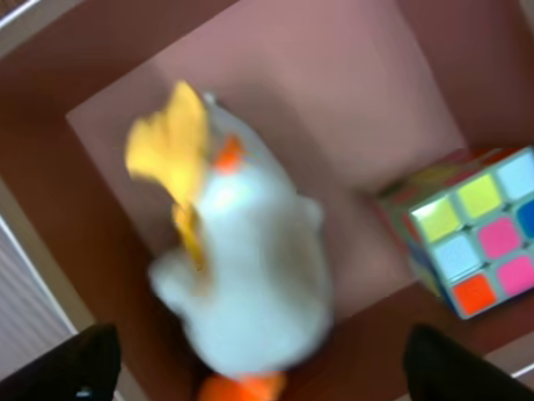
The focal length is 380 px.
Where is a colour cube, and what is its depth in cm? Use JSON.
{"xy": [474, 213], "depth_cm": 16.3}
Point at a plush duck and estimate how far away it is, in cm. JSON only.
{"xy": [242, 283], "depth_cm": 15.5}
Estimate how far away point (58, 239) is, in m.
0.15
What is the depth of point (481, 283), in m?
0.17
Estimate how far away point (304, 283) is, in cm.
16.4
